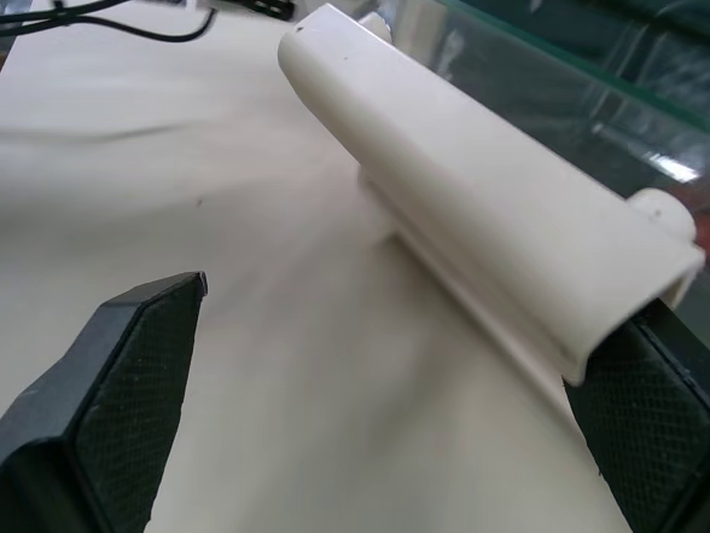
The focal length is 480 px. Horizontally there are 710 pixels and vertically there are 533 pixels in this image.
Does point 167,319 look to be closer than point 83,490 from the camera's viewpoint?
No

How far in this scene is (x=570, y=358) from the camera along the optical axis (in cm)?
7.6

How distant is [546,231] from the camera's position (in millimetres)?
76

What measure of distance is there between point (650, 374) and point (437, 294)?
18.6 cm

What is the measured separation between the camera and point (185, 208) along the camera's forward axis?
10.63 inches

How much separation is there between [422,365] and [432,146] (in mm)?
147

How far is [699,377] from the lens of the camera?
0.062 meters

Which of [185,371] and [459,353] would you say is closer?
[185,371]

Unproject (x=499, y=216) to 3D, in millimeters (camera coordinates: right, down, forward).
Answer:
(24, -8, 78)

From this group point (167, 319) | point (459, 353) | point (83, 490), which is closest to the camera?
point (83, 490)

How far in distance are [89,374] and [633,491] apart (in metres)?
0.079

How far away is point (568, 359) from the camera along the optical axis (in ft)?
0.251

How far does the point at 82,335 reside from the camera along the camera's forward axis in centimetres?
6.8

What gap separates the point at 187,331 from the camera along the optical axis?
0.091 meters

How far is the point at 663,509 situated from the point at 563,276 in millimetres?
34

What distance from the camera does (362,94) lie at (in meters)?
0.099

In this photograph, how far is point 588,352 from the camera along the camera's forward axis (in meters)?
0.075

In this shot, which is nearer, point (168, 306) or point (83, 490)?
point (83, 490)

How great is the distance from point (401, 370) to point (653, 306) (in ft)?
0.488

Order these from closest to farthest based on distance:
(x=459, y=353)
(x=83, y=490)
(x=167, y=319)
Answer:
(x=83, y=490), (x=167, y=319), (x=459, y=353)

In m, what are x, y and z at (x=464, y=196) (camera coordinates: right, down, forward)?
(0.019, -0.012, 0.081)

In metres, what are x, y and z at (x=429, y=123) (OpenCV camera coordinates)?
(0.014, -0.027, 0.091)
